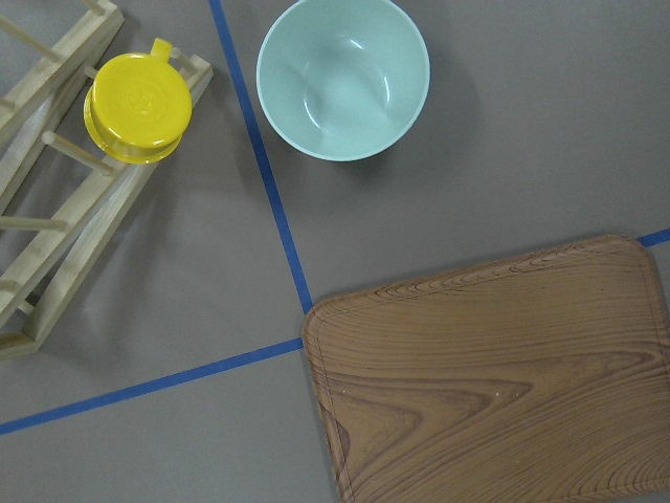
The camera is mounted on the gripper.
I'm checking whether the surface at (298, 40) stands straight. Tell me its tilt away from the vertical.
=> around 28 deg
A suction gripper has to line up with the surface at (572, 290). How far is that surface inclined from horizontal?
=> around 1 deg
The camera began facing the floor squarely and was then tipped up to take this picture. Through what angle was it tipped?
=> around 4 deg
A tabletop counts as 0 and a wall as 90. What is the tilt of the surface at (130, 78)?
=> around 28 deg
